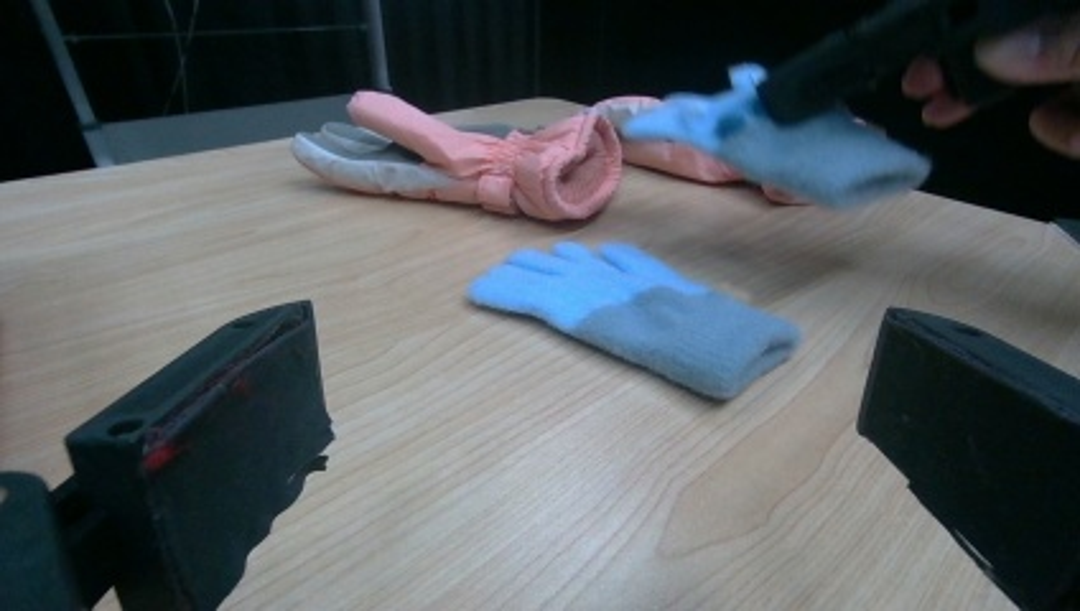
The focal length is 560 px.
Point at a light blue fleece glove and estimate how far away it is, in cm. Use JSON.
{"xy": [610, 296], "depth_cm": 23.6}
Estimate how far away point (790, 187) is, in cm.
25.5
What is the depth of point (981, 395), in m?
0.070
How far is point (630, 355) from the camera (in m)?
0.211
